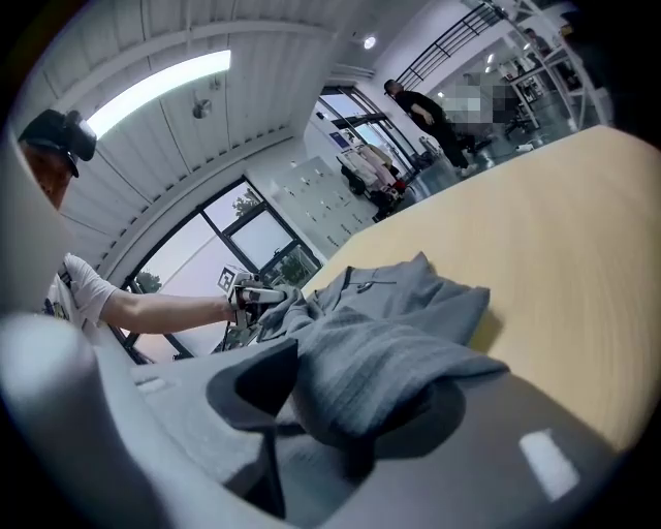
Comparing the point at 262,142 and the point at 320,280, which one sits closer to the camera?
the point at 320,280

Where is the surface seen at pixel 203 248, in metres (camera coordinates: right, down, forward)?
(-2.006, -0.270, 2.019)

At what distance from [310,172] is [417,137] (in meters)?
5.652

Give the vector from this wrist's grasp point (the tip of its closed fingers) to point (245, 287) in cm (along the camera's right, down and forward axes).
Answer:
(-20.1, -0.1, 23.5)

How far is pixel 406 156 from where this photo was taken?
177.00 inches

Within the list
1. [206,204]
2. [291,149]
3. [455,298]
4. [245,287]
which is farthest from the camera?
[291,149]

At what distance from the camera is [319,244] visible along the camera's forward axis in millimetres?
2279

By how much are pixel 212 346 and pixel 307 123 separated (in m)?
4.203

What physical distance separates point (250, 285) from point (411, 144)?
7150mm

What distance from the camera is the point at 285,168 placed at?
2.397m

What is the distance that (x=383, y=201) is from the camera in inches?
112.22

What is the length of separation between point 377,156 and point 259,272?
10.151ft

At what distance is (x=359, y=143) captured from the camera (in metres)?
3.646

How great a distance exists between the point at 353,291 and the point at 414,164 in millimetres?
6264

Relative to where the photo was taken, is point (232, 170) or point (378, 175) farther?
point (378, 175)

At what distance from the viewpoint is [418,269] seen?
0.637ft

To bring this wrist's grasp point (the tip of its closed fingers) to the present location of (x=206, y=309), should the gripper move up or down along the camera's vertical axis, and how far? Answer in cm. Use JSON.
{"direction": "down", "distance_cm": 6.0}

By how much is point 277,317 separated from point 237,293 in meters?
0.114

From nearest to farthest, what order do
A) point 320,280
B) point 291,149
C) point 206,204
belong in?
point 320,280 → point 206,204 → point 291,149

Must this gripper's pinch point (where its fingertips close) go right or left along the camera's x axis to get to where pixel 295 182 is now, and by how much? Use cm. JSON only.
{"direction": "left", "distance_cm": 49.9}

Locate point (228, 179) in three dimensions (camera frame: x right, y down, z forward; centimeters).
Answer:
(-173.9, -144.9, 212.8)

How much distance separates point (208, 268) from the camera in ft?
6.632

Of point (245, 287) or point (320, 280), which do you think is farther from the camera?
point (320, 280)

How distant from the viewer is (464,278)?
0.461 ft

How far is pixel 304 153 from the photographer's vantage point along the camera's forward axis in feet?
8.453

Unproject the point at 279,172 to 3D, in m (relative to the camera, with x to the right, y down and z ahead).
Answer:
(-0.909, -1.600, 2.349)

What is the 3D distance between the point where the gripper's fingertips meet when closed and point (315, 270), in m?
2.689
